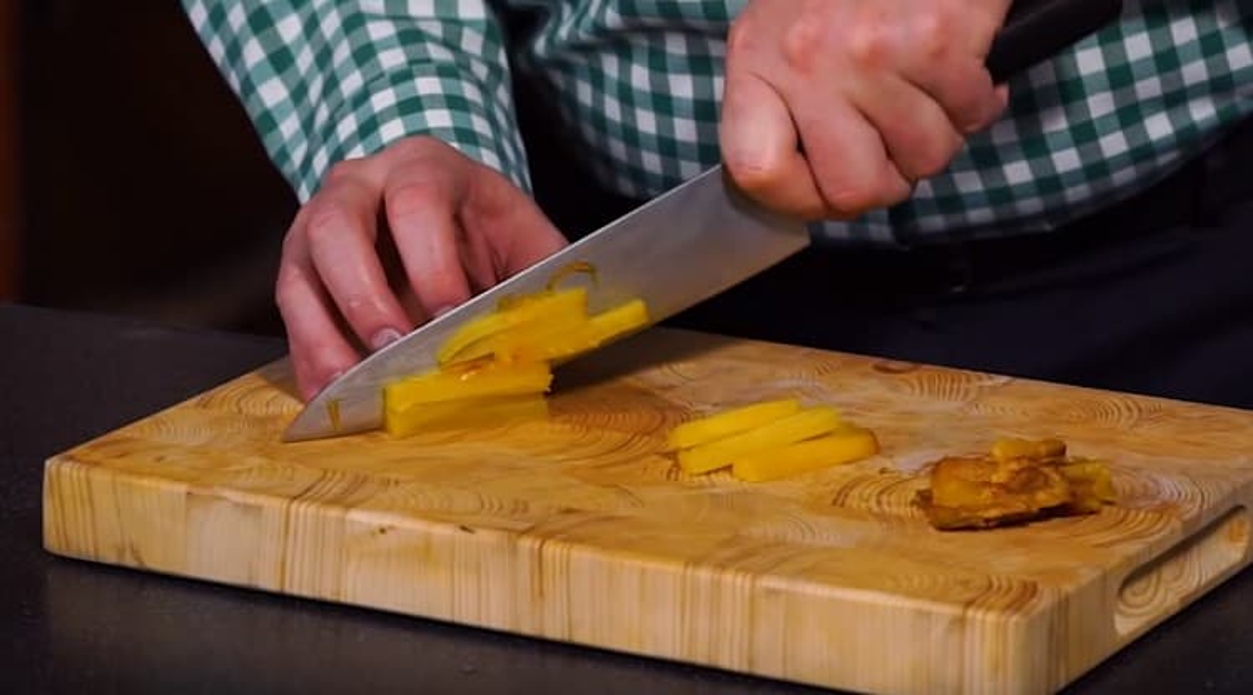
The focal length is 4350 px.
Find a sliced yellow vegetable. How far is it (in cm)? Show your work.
Location: (562, 336)
Edge pixels: (465, 355), (647, 316)
Size in the image = sqrt((647 - 465)**2 + (355 - 316)**2) = 186 px
Physical size ~ 6.3 cm
Depth = focal length * physical size / size in the image = 4350 * 6.3 / 186 = 147.3 cm
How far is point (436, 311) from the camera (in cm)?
151.4
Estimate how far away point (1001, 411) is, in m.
1.460
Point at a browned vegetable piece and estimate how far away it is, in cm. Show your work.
Location: (1013, 487)
Edge pixels: (918, 495), (1110, 476)
Size in the image = sqrt((1110 - 918)**2 + (495 - 476)**2) = 193 px
Physical size ~ 6.0 cm
Depth = focal length * physical size / size in the image = 4350 * 6.0 / 193 = 135.2 cm
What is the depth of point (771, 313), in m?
1.656
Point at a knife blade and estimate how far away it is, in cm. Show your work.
Location: (625, 266)
Edge pixels: (284, 436), (796, 221)
Size in the image = sqrt((796 - 284)**2 + (436 - 221)**2) = 555 px
Physical size ~ 18.8 cm
Depth = focal length * physical size / size in the image = 4350 * 18.8 / 555 = 147.4 cm
